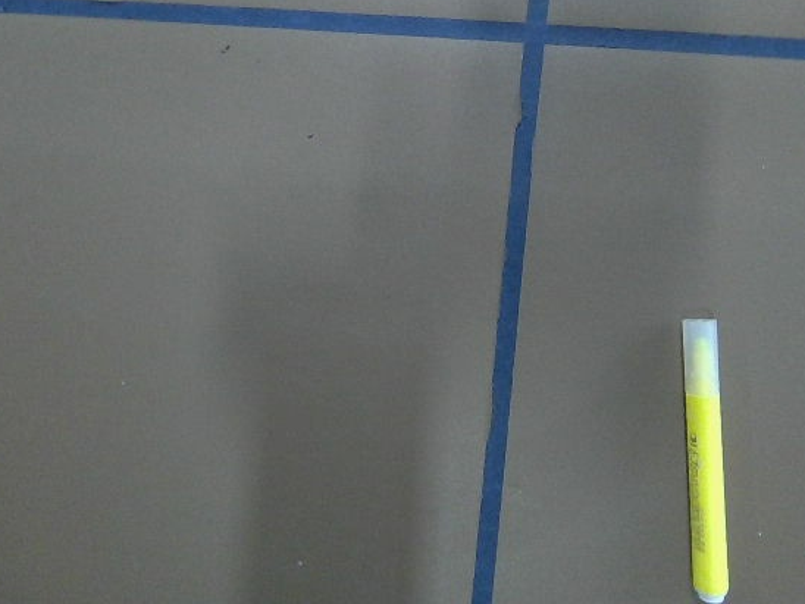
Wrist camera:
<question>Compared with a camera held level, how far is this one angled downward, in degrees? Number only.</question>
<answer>82</answer>
